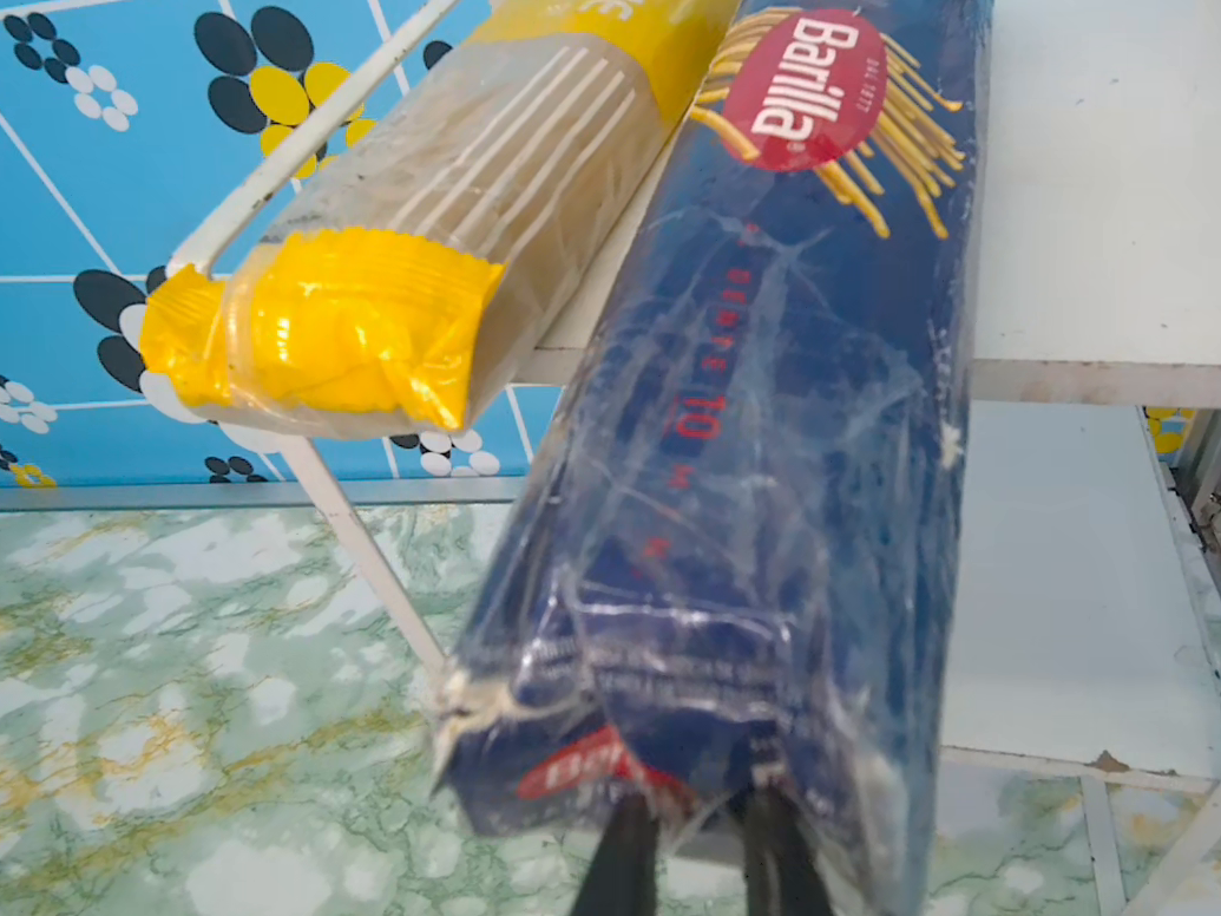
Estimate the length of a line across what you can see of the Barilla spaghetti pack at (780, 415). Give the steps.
True span ≈ 5.4 cm
Endpoints: (564, 396), (961, 432)
Span in pixels = sqrt((961 - 564)^2 + (432 - 396)^2) = 399 px
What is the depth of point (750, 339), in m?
0.110
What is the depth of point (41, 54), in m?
0.448
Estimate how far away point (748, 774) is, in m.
0.086
